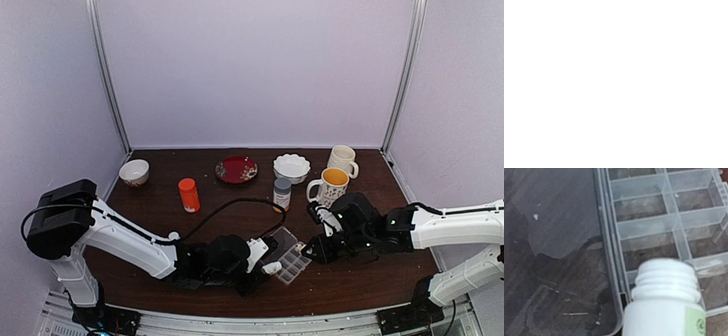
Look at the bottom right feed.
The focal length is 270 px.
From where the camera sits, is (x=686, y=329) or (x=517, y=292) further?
(x=517, y=292)

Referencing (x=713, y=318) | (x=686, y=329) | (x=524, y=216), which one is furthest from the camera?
(x=524, y=216)

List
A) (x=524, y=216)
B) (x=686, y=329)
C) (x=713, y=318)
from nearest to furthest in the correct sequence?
1. (x=686, y=329)
2. (x=713, y=318)
3. (x=524, y=216)

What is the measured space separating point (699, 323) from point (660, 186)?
0.087 m

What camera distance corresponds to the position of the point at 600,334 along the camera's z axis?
0.129m

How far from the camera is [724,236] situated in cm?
14.3

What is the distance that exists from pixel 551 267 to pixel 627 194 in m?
0.059

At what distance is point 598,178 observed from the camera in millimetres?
159

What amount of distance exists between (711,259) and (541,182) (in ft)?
0.369

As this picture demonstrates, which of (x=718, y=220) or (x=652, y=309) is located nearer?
(x=652, y=309)

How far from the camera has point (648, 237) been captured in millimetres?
145

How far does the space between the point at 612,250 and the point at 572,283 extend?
2.8 centimetres

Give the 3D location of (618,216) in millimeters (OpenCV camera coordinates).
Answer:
(1, -20, 151)

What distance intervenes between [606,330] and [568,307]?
2.3cm

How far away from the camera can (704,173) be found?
0.480 ft

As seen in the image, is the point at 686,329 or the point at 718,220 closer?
the point at 686,329

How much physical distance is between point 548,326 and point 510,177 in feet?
0.330

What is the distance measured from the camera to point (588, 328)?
0.130 m

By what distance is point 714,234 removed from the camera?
14.3 cm

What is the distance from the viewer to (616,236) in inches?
5.54

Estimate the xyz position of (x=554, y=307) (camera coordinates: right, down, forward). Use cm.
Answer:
(-3.2, 2.9, 13.5)

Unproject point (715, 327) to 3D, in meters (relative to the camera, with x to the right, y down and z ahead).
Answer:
(0.049, 0.039, 0.125)

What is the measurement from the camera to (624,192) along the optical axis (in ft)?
0.503
